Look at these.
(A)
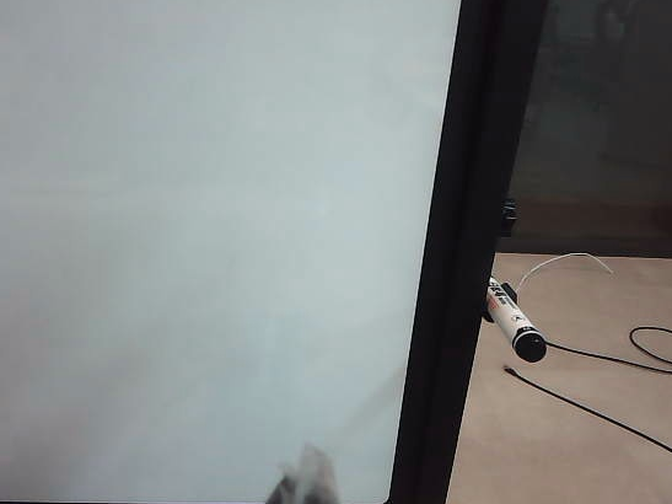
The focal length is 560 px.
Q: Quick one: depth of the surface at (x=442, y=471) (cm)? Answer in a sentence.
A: The picture puts the surface at (x=442, y=471) at a depth of 36.2 cm.
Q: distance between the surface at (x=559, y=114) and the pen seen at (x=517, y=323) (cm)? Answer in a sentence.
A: The straight-line distance between the surface at (x=559, y=114) and the pen seen at (x=517, y=323) is 225.3 cm.
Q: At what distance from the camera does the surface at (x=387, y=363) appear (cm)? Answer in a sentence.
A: The camera is separated from the surface at (x=387, y=363) by 34.3 cm.
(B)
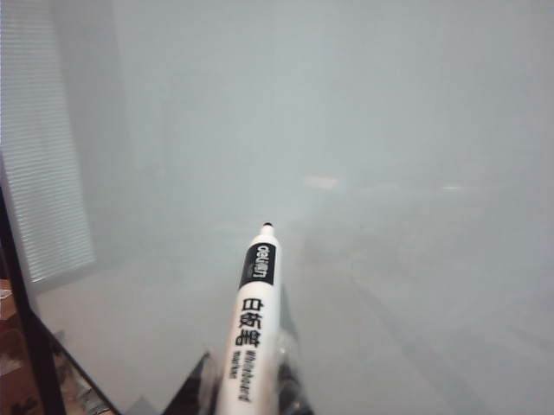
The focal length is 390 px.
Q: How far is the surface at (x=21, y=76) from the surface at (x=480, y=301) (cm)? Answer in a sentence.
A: The distance from the surface at (x=21, y=76) to the surface at (x=480, y=301) is 66.7 cm.
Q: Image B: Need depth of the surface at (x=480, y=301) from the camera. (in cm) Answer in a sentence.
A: The surface at (x=480, y=301) has a depth from the camera of 18.1 cm.
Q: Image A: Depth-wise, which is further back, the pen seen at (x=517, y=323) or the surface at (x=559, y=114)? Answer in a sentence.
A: Of the pen seen at (x=517, y=323) and the surface at (x=559, y=114), the one sitting further away is the surface at (x=559, y=114).
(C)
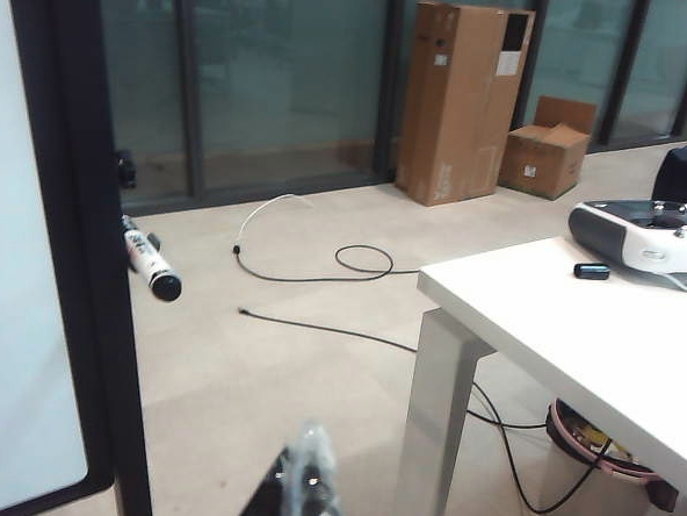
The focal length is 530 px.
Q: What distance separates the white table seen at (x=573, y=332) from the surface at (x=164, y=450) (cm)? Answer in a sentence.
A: distance from the white table seen at (x=573, y=332) to the surface at (x=164, y=450) is roughly 105.2 cm
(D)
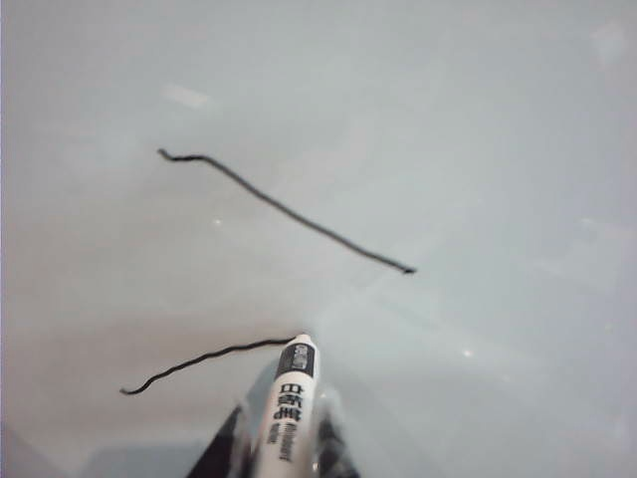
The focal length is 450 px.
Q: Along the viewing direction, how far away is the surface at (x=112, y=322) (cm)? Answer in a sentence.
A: Measured from the camera, the surface at (x=112, y=322) is 25.5 cm away.
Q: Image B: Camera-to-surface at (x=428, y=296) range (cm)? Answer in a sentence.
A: The depth of the surface at (x=428, y=296) is 19.7 cm.
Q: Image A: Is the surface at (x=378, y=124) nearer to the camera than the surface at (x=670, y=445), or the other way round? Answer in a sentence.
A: Between the surface at (x=670, y=445) and the surface at (x=378, y=124), the one closer to the camera is the surface at (x=378, y=124).
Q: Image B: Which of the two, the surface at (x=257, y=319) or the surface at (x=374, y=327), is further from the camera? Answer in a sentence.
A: Of the surface at (x=257, y=319) and the surface at (x=374, y=327), the camera is farther from the surface at (x=374, y=327).
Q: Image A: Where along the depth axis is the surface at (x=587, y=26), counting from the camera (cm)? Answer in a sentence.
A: The surface at (x=587, y=26) has a depth from the camera of 216.0 cm.
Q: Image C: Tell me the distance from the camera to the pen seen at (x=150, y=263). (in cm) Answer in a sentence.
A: The estimated depth of the pen seen at (x=150, y=263) from the camera is 28.2 cm.
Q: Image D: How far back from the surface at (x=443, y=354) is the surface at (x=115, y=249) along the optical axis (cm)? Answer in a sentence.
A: The difference in camera distance, the surface at (x=115, y=249) minus the surface at (x=443, y=354), is 3.8 cm.
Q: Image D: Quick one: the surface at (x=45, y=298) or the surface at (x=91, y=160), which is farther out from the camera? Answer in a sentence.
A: Checking the surface at (x=91, y=160) against the surface at (x=45, y=298), the farther from the camera turns out to be the surface at (x=45, y=298).
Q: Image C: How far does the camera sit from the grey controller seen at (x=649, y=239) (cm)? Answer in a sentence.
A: The grey controller seen at (x=649, y=239) lies at roughly 50.2 cm from the camera.
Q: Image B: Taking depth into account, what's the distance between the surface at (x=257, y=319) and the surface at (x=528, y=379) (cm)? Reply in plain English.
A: Straight-line distance, the surface at (x=257, y=319) to the surface at (x=528, y=379): 13.3 cm.
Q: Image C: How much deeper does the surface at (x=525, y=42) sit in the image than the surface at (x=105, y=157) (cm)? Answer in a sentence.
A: The additional distance from the camera to the surface at (x=525, y=42), beyond the surface at (x=105, y=157), is 225.6 cm.
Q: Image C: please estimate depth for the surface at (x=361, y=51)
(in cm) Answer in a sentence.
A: The camera is separated from the surface at (x=361, y=51) by 256.7 cm.
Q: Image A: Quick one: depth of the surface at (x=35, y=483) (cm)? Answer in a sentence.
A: Measured from the camera, the surface at (x=35, y=483) is 37.2 cm away.
